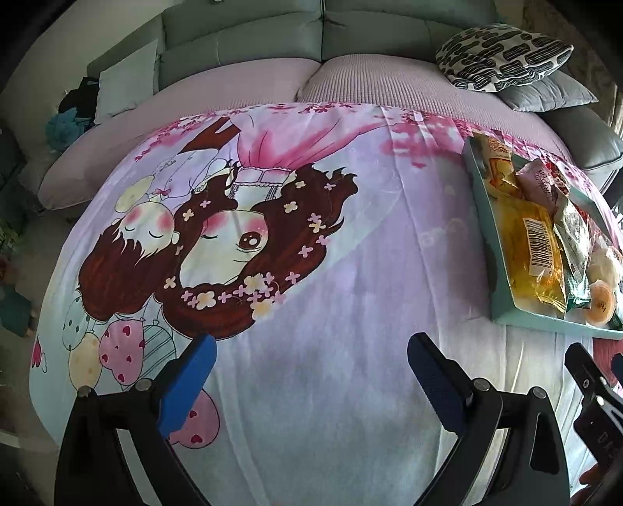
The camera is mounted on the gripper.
What's the depth of the tray at (486, 233) in this frame? Round it. -> Somewhere near 16 centimetres.
Could you estimate how far the point at (292, 290) is from the camera? Round it. -> Roughly 17 centimetres.
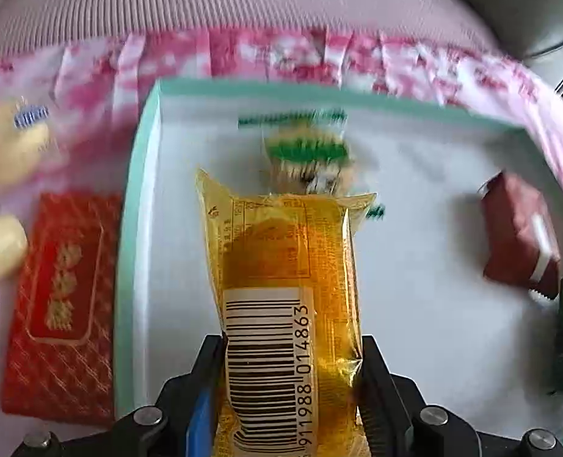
What's the depth of the red envelope-like pack at (65, 307) in this frame? Round it. -> Somewhere near 14 centimetres.
Could you estimate how far the tray at (141, 173) is from the camera? Round it. -> Roughly 16 centimetres.
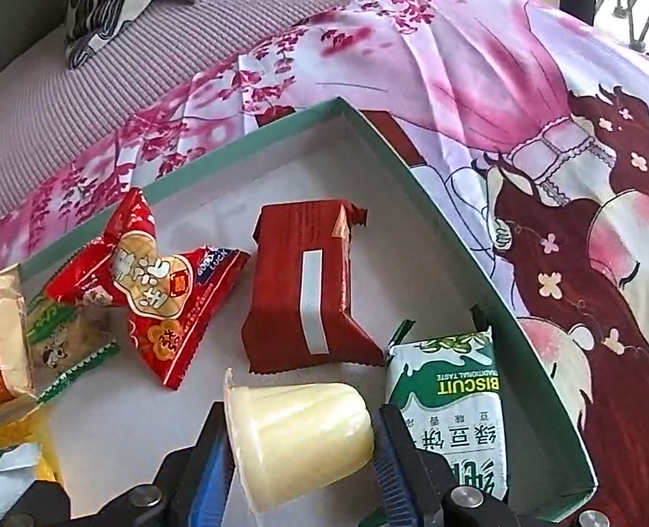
What's the depth of the yellow jelly cup at (300, 442) in this frame? Round it. -> Somewhere near 10 centimetres.
Could you estimate how far the point at (242, 405) is from the camera? Round it. -> Roughly 11 centimetres.
